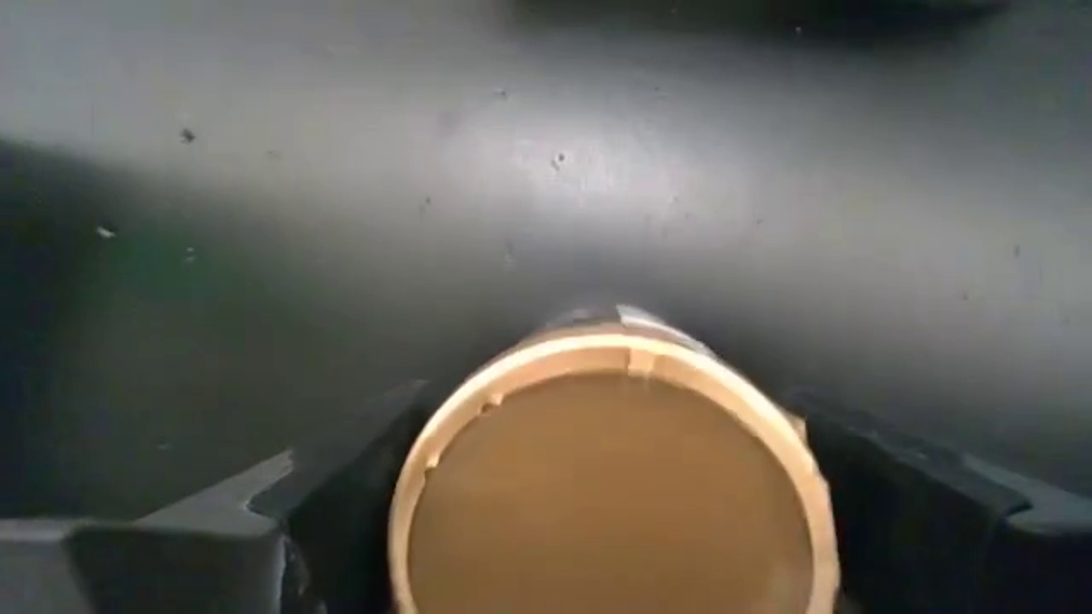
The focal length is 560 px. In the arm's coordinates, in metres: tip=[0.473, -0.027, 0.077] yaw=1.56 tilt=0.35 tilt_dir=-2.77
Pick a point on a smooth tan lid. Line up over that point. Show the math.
Smooth tan lid: at (598, 497)
Spot straight below the gripper: (607, 407)
Gap right in the image: about -0.001 m
Gap up in the image: about -0.008 m
Image right, in the arm's axes = (cos(yaw), sin(yaw)) = (cos(1.56), sin(1.56)) = (0.011, 1.000)
Image up, in the arm's axes = (-sin(yaw), cos(yaw)) = (-1.000, 0.011)
Move = gap right * image right + gap up * image up = -0.001 * (0.011, 1.000) + (-0.008) * (-1.000, 0.011) = (0.008, -0.001) m
Goal = tip + move = (0.473, -0.027) + (0.008, -0.001) = (0.481, -0.028) m
Length of the move = sqrt(0.008^2 + (-0.001)^2) = 0.008 m
Already lined up (within 0.02 m)? 0.008 < 0.02, so yes
